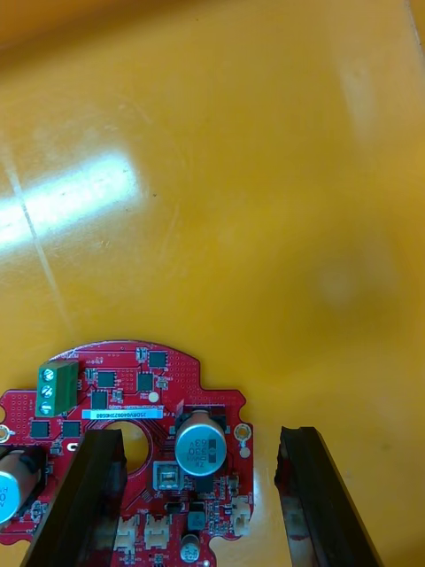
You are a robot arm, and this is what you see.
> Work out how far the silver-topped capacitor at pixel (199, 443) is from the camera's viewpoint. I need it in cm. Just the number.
10.6
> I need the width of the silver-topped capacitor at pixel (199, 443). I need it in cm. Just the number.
1.5
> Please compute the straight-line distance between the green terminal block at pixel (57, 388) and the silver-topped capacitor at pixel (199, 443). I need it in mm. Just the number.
48
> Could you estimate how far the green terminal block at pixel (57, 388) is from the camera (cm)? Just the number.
11.0
